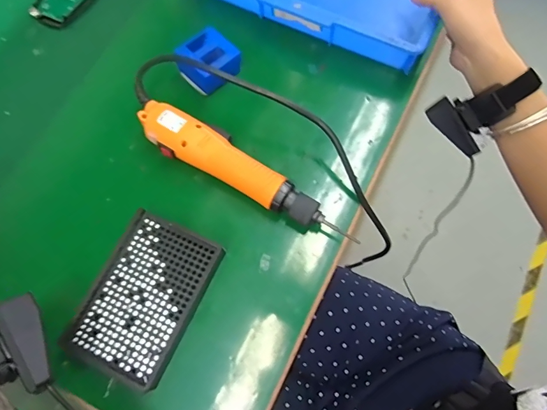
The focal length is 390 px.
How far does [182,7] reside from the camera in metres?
0.476

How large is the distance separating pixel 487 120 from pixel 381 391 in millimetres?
311

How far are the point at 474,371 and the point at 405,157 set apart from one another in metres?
0.761

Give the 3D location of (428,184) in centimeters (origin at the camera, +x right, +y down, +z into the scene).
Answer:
(45.6, -5.9, 114.2)

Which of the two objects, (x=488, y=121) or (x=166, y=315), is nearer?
(x=166, y=315)

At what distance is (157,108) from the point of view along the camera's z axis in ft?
1.282

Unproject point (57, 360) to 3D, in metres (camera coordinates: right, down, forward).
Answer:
(-0.194, 0.140, 0.347)

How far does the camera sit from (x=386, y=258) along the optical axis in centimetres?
118.2

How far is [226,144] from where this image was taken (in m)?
0.382

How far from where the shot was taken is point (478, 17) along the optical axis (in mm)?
368

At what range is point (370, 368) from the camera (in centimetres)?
46.0

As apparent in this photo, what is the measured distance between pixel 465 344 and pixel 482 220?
2.492 feet

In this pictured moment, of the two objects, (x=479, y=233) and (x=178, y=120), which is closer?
(x=178, y=120)

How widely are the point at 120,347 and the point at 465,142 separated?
16.01 inches

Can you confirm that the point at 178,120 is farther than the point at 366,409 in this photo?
No

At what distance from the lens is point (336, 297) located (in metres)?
0.483

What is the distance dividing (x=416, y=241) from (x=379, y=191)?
188 millimetres

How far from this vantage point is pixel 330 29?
0.423 meters

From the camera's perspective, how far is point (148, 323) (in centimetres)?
34.4

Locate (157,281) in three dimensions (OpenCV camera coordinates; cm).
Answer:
(-10.7, 7.0, 35.5)

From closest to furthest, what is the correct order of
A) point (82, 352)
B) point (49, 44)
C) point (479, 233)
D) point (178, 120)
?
point (82, 352), point (178, 120), point (49, 44), point (479, 233)

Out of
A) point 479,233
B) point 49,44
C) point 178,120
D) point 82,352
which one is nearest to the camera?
point 82,352

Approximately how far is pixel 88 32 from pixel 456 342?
589mm
